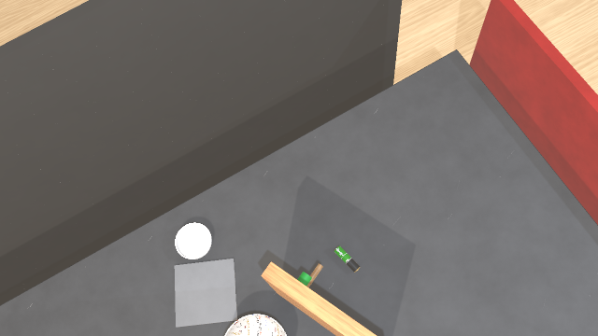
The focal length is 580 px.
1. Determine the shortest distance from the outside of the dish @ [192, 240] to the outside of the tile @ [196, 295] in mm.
6
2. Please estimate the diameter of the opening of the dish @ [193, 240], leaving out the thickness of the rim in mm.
62
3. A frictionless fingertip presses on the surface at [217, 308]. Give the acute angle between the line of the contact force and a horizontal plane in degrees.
90
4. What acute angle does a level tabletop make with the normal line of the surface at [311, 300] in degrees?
90
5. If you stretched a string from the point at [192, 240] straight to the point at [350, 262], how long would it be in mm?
284
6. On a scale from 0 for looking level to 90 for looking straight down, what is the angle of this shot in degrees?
69
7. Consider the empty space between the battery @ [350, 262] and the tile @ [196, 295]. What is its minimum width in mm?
177
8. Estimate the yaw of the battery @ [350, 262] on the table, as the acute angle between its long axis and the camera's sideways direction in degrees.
48
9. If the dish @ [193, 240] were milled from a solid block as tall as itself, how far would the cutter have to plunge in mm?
11
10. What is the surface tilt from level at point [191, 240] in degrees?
0
